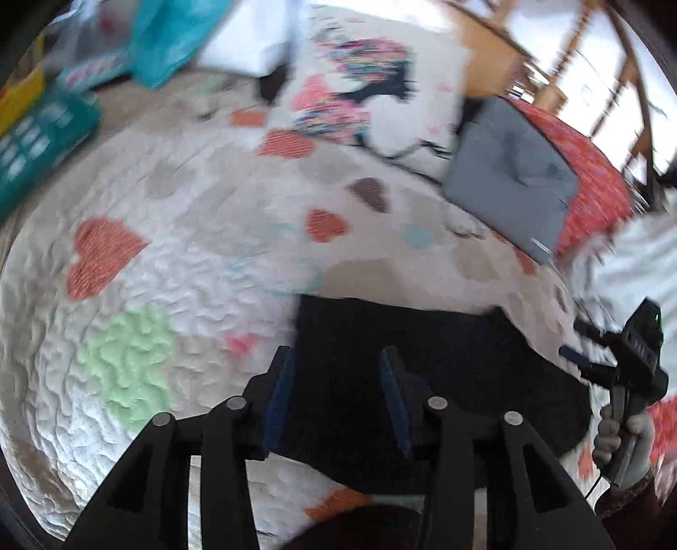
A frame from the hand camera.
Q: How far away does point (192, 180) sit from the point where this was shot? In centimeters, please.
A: It's roughly 26.9 centimeters from the lens.
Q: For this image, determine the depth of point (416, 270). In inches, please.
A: Its depth is about 13.4 inches.
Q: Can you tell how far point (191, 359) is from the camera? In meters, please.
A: Maybe 0.174 meters.
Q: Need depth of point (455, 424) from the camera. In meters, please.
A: Estimated at 0.064 meters.
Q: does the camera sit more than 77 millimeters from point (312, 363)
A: Yes.
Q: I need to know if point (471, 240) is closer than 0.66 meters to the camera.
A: Yes.
